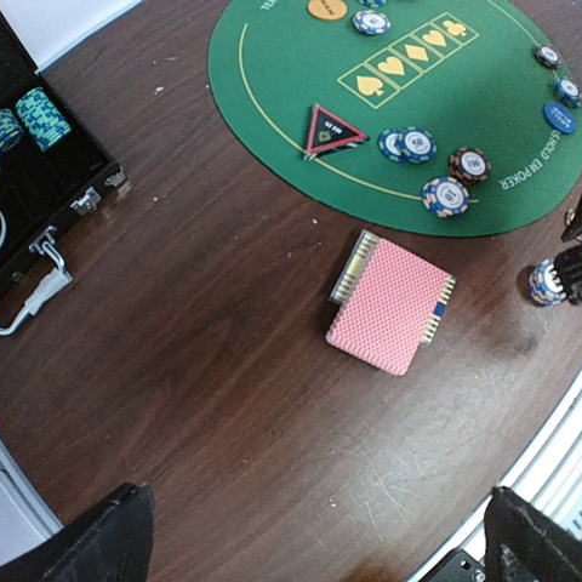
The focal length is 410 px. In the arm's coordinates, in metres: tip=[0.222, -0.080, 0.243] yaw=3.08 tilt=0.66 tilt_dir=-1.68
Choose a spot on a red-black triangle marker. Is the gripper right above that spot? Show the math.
Red-black triangle marker: at (331, 133)
Spot straight below the gripper: (305, 436)
Offset right in the image ≈ 0.023 m
Offset up in the image ≈ 0.275 m
Image right, in the arm's axes = (cos(yaw), sin(yaw)) = (cos(3.08), sin(3.08)) = (-0.998, 0.062)
Image up, in the arm's axes = (-sin(yaw), cos(yaw)) = (-0.062, -0.998)
Move = offset right × image right + offset up × image up = 0.023 × (-0.998, 0.062) + 0.275 × (-0.062, -0.998) = (-0.040, -0.273) m
Target = tip + move = (0.222, -0.080) + (-0.040, -0.273) = (0.182, -0.353) m
Distance to move = √((-0.040)² + (-0.273)²) = 0.276 m
Lined up (within 0.02 m)? 0.276 ≥ 0.02, so no
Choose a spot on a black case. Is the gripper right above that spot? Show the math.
Black case: at (32, 200)
Spot straight below the gripper: (305, 436)
Offset right in the image ≈ -0.278 m
Offset up in the image ≈ 0.208 m
Image right, in the arm's axes = (cos(yaw), sin(yaw)) = (cos(3.08), sin(3.08)) = (-0.998, 0.062)
Image up, in the arm's axes = (-sin(yaw), cos(yaw)) = (-0.062, -0.998)
Move = offset right × image right + offset up × image up = -0.278 × (-0.998, 0.062) + 0.208 × (-0.062, -0.998) = (0.265, -0.225) m
Target = tip + move = (0.222, -0.080) + (0.265, -0.225) = (0.487, -0.305) m
Distance to move = √(0.265² + (-0.225)²) = 0.348 m
Lined up (within 0.02 m)? 0.348 ≥ 0.02, so no
